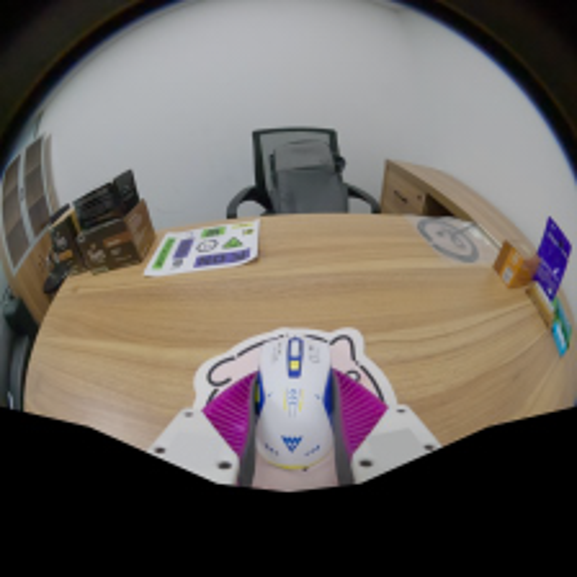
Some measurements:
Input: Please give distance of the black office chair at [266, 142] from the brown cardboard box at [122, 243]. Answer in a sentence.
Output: I get 0.895 m.
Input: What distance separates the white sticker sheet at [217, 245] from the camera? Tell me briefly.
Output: 0.373 m, roughly.
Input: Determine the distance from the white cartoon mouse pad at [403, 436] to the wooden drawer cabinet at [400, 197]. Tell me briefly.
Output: roughly 1.134 m
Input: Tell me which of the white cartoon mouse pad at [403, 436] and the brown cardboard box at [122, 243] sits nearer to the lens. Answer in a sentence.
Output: The white cartoon mouse pad is in front.
